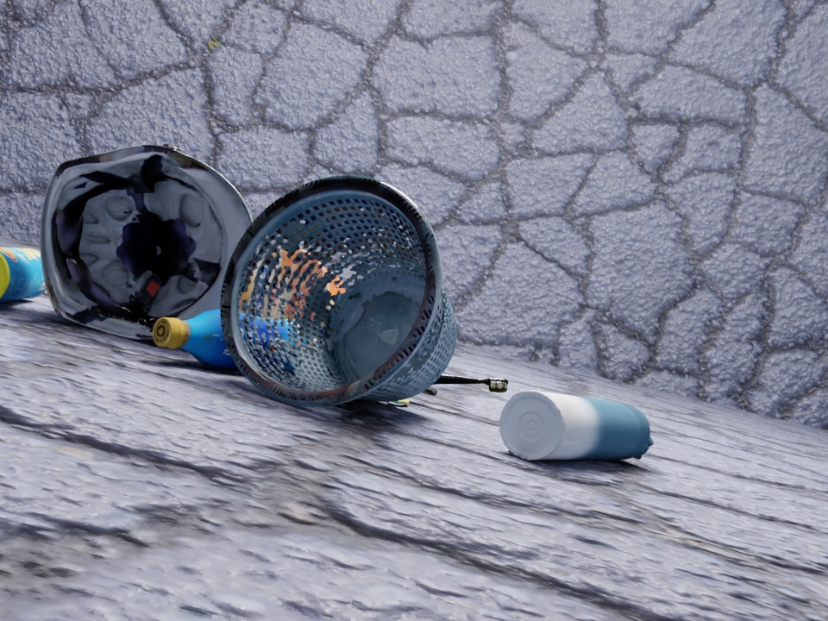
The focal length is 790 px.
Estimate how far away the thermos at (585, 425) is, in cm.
79.2
